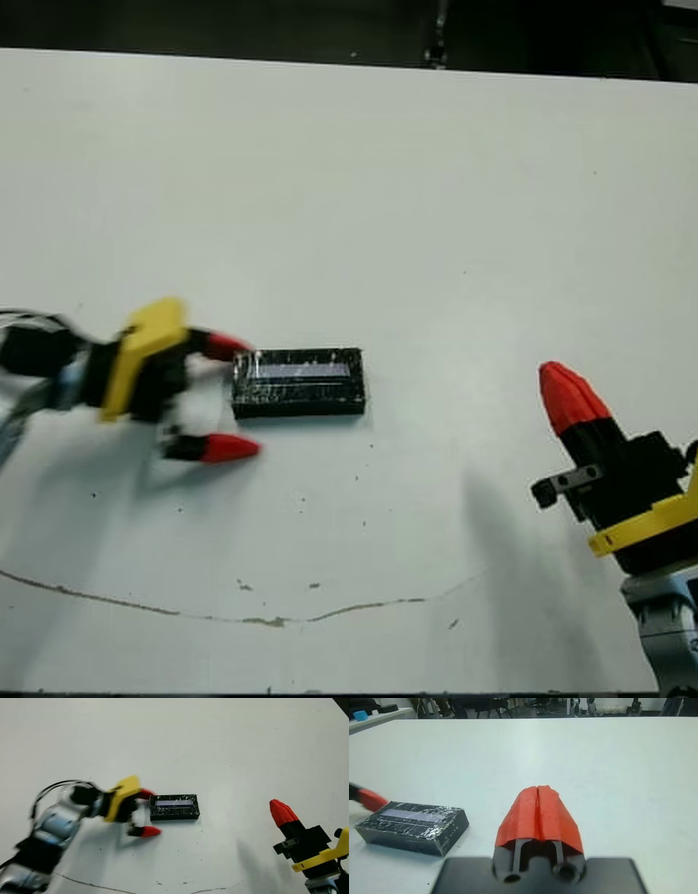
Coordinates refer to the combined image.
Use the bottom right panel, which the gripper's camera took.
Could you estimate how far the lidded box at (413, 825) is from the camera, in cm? Roughly 22.8 centimetres.
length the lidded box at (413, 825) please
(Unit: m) Approximately 0.122 metres.
